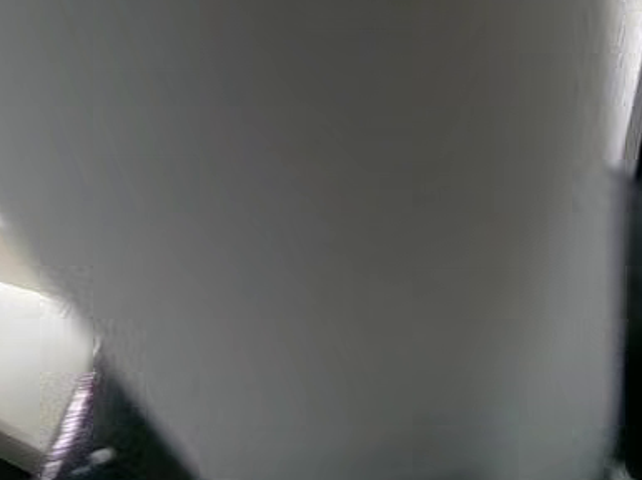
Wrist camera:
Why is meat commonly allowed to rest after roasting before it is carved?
Resting allows the meat to retain more of its juices when it is carved.
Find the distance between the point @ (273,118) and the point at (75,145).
My estimate is 0.7 inches.
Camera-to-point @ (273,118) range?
Around 2.0 inches.
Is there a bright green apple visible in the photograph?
No, there is no bright green apple visible in the photograph.
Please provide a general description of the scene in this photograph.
A blurred, plain grey surface fills most of the view and shows few distinguishing details. Dark areas appear at the right edge and the lower left, and a bright, pale area is visible at the far left. The image is too indistinct to identify the objects with confidence.
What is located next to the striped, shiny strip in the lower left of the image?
A dark area lies immediately next to the striped strip, on its right side.
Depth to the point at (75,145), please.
It's roughly 2.1 inches from the lens.
